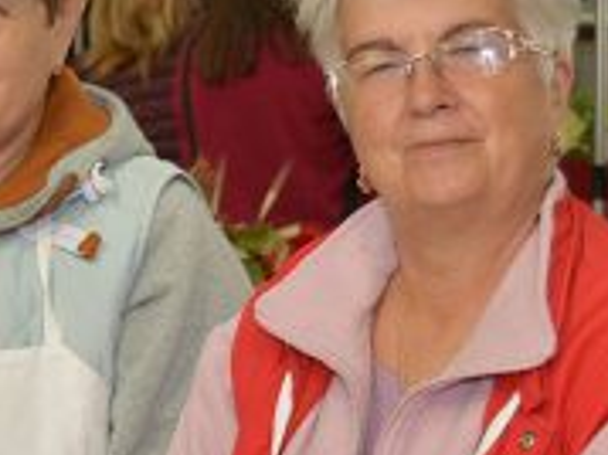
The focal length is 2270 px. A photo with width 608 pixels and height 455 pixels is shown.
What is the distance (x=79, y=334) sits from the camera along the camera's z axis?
96.7 inches

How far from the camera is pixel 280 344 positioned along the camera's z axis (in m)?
2.29

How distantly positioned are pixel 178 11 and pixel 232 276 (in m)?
3.68

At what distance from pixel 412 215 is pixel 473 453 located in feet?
0.81

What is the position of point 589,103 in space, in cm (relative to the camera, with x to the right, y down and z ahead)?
(87, -38, 700)

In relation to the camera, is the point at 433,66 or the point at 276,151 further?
the point at 276,151

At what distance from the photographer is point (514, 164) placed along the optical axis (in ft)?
7.22

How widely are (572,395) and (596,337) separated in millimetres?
64

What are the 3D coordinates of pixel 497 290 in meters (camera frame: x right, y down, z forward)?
(0.19, 0.06, 2.20)

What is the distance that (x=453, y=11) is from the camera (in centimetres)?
218

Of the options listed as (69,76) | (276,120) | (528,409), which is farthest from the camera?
(276,120)

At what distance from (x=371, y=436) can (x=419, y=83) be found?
0.35 m

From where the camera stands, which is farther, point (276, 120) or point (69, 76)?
point (276, 120)

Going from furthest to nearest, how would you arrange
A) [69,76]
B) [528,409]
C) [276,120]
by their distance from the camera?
[276,120] > [69,76] > [528,409]

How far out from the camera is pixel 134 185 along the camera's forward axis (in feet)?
8.30

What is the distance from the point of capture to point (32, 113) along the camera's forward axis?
101 inches

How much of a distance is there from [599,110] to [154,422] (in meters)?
4.16

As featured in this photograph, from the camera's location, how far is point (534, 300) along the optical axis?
2.16 m

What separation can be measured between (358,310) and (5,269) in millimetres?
440

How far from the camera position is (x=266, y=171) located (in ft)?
18.5

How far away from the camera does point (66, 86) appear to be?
2.63 meters

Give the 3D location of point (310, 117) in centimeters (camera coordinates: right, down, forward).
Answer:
(2, -27, 560)
